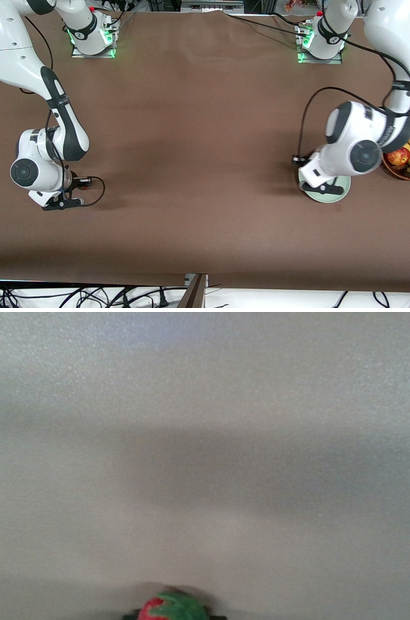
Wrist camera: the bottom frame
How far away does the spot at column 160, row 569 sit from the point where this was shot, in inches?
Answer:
5.9
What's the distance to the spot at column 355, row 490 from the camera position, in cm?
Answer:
14.5
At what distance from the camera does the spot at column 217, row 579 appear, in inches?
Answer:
5.9
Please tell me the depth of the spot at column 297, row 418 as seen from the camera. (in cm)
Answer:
14.0
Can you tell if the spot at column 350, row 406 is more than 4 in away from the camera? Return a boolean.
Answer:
True
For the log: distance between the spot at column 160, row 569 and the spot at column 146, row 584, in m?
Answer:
0.008
